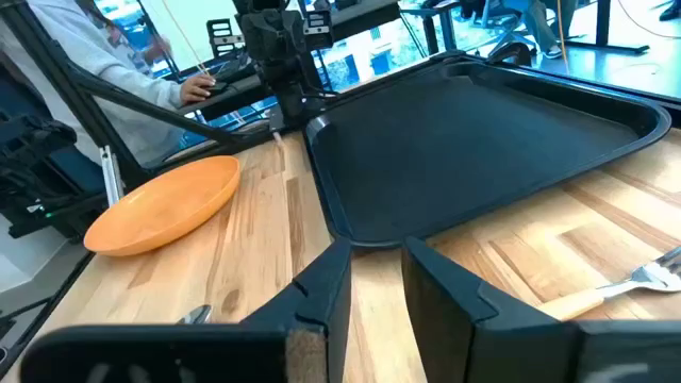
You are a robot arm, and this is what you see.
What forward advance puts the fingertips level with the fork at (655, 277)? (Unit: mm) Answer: ~91 millimeters
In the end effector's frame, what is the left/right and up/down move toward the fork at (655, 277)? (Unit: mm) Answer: right: 188 millimeters and down: 73 millimeters
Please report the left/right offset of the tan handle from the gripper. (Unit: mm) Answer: right: 124 millimeters
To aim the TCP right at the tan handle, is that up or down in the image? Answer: down
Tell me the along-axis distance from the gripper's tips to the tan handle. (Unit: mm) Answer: ~77 millimeters
